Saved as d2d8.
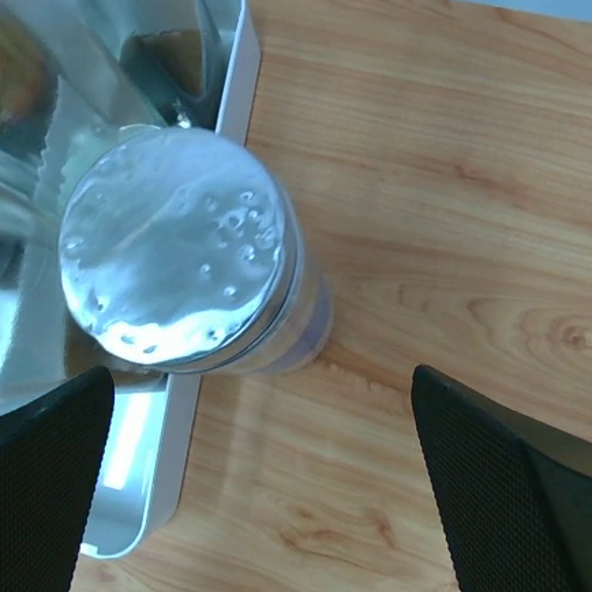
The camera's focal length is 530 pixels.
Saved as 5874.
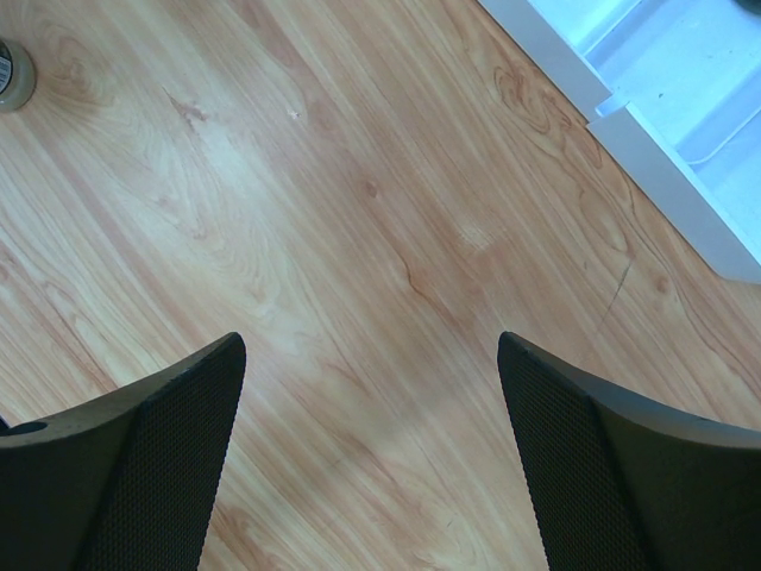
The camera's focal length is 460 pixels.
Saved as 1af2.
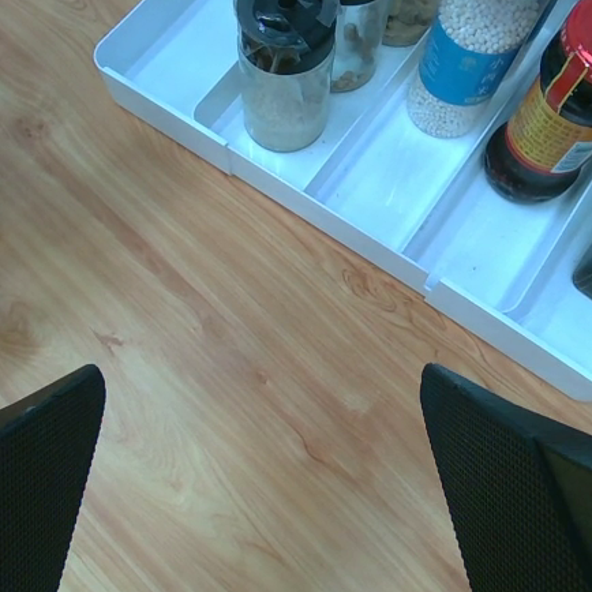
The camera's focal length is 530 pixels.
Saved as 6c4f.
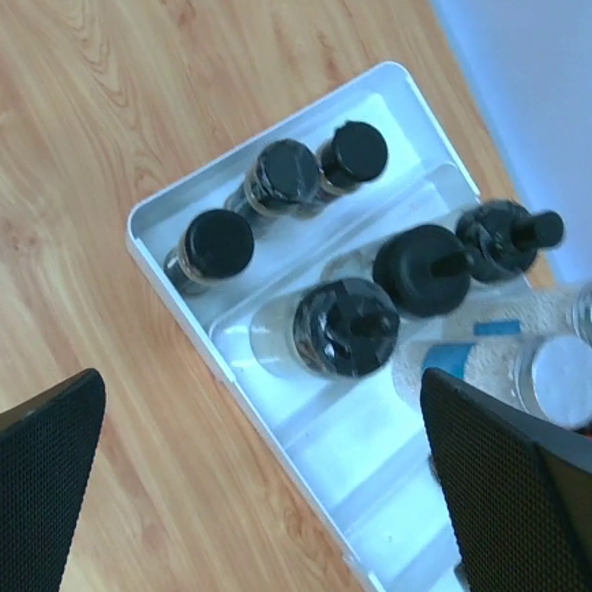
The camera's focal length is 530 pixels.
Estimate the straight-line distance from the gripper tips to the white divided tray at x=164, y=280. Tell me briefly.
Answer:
0.22 meters away.
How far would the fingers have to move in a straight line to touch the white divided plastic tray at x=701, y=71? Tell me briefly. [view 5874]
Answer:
Around 0.25 meters, I'd say.
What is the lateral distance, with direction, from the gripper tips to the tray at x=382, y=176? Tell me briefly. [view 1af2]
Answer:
Close to 0.09 meters to the right.
